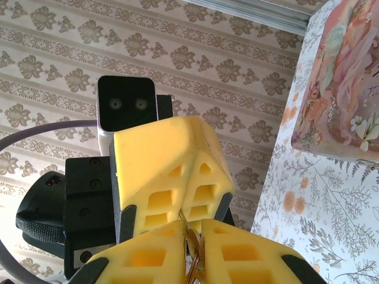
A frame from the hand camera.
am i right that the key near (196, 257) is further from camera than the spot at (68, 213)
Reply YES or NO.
NO

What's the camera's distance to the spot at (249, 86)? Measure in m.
0.661

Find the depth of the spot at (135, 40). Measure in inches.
25.7

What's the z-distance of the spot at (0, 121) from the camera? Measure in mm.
649

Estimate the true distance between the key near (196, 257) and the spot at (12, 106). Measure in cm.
77.8

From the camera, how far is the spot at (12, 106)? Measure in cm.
64.9

